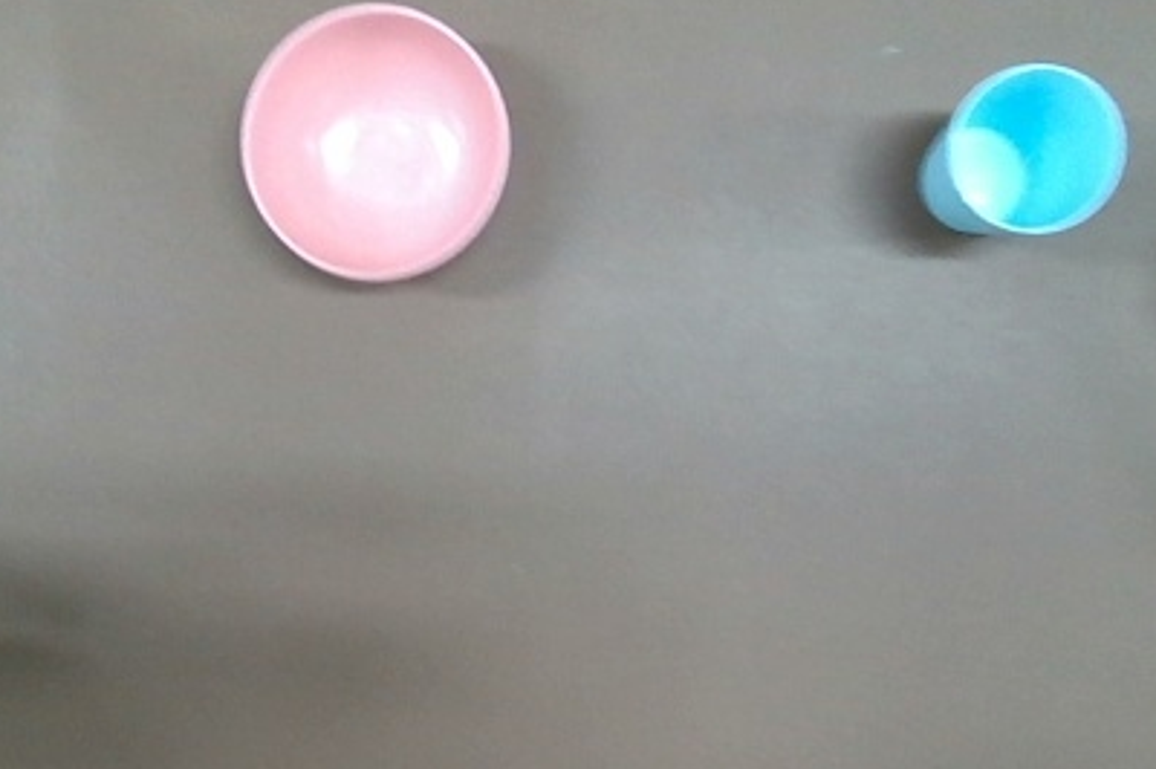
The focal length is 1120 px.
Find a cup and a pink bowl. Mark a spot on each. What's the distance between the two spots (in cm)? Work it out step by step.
Cup: at (1024, 163), depth ≈ 57.7 cm
Pink bowl: at (377, 114), depth ≈ 59.6 cm
Gap across the image ≈ 33.9 cm
Depth gap = 59.6 - 57.7 = 1.9 cm
Total distance = √(gap across the image² + depth gap²) = √(33.9² + 1.9²) = 34.0 cm
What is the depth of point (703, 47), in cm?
59.1
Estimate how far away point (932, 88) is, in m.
0.58
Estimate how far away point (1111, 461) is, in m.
0.59
